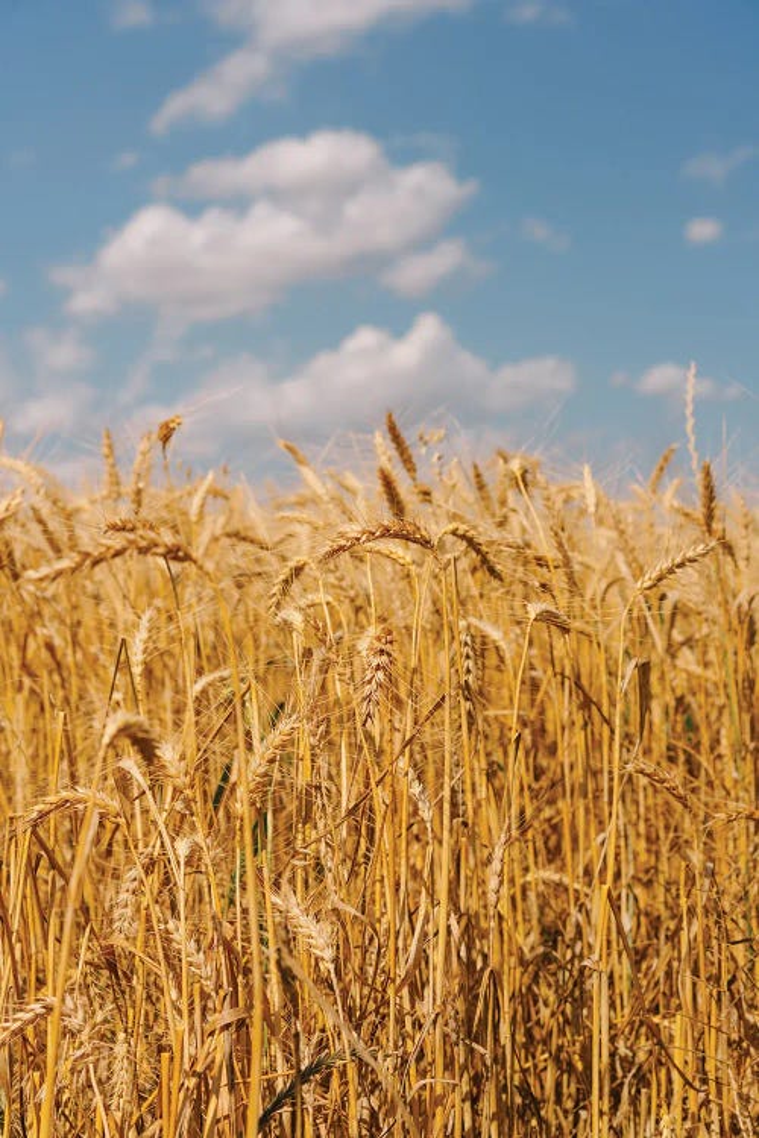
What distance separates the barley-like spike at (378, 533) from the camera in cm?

119.7

